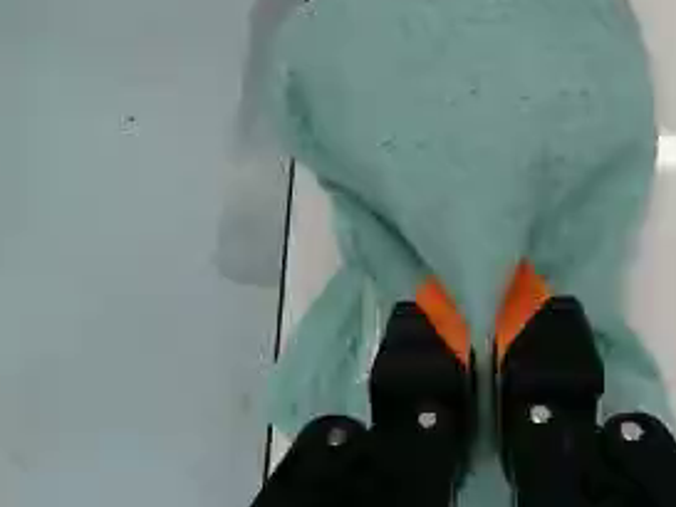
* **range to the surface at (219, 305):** 121.6 centimetres
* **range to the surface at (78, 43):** 144.0 centimetres
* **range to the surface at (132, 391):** 128.5 centimetres
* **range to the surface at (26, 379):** 140.3 centimetres
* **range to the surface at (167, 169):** 130.0 centimetres
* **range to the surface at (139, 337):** 129.0 centimetres
